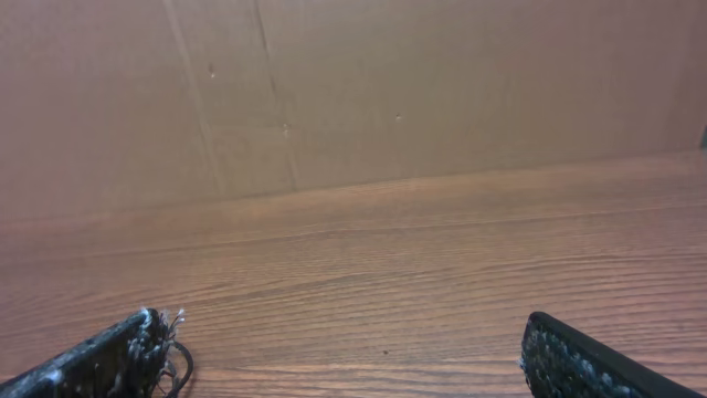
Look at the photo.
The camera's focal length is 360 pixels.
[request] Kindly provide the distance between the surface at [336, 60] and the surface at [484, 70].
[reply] about 0.229 metres
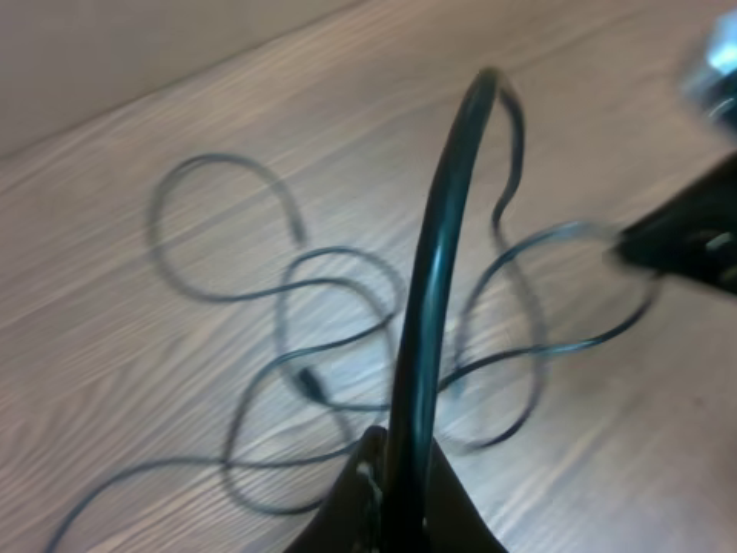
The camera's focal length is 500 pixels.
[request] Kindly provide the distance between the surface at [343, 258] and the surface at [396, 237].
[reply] about 0.059 metres
